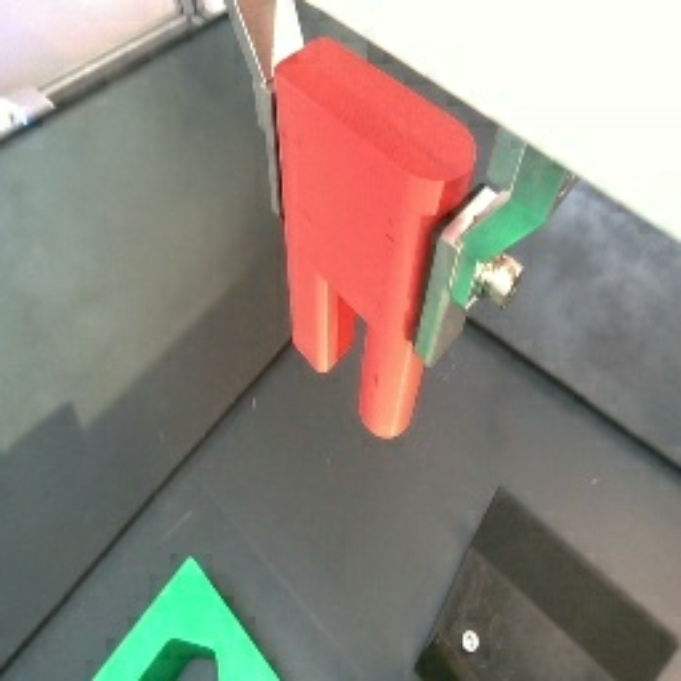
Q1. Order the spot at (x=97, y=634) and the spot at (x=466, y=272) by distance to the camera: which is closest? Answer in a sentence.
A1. The spot at (x=466, y=272) is closer.

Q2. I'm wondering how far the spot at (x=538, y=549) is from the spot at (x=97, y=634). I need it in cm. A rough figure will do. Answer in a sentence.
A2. My estimate is 31 centimetres.

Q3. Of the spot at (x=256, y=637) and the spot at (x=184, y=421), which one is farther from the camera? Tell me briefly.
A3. Looks like the spot at (x=184, y=421).

